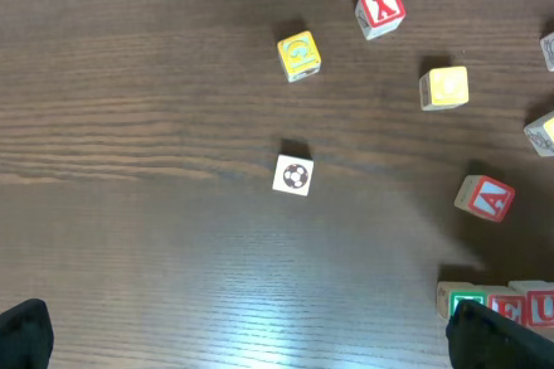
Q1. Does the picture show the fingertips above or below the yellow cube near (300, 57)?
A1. Below

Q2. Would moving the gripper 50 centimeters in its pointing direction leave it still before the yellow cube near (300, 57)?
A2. Nope

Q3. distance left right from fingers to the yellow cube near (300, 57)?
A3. Right 4.6 centimeters

